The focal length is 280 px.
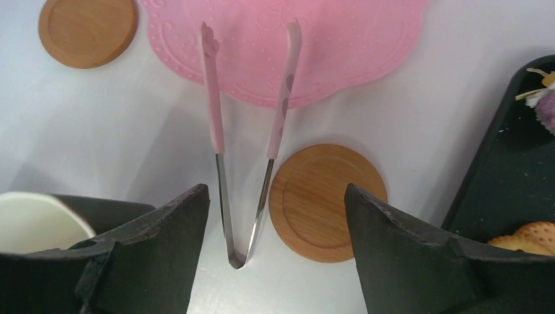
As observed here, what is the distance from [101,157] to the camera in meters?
0.236

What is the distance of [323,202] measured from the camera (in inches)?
8.47

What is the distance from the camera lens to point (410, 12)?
0.229 metres

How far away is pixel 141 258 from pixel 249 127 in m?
0.167

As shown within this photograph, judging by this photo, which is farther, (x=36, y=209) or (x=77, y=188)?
(x=77, y=188)

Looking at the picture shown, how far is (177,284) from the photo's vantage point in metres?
0.102

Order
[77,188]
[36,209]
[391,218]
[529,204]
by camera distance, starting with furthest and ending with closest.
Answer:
[77,188] → [529,204] → [36,209] → [391,218]

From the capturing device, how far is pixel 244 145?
0.759 ft

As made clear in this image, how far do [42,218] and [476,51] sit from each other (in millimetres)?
321

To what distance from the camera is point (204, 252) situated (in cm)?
21.9

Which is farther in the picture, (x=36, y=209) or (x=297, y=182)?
(x=297, y=182)

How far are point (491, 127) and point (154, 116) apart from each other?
264 millimetres

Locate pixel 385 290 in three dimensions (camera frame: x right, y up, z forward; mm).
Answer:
(35, -44, 93)

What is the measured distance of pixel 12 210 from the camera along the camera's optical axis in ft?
0.415

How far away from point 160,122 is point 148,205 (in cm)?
7.1

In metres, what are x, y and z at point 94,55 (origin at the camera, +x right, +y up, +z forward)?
(-0.164, 0.089, 0.246)

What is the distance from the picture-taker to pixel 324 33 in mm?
238
